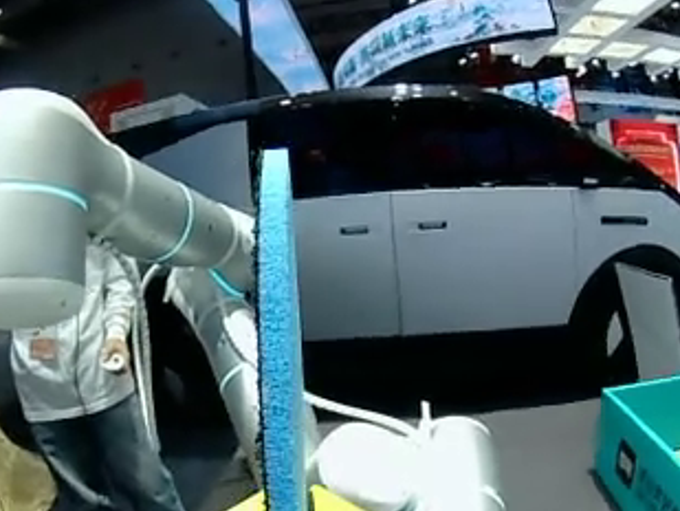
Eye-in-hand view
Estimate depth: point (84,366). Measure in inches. Looks like 45.7 in.
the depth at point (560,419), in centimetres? 81.1 cm from the camera.
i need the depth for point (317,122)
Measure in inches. Somewhere near 103.3 in.
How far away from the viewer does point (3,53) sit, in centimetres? Roughly 397.8 cm from the viewpoint.
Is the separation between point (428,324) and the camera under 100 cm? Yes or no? No
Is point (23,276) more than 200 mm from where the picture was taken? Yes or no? Yes
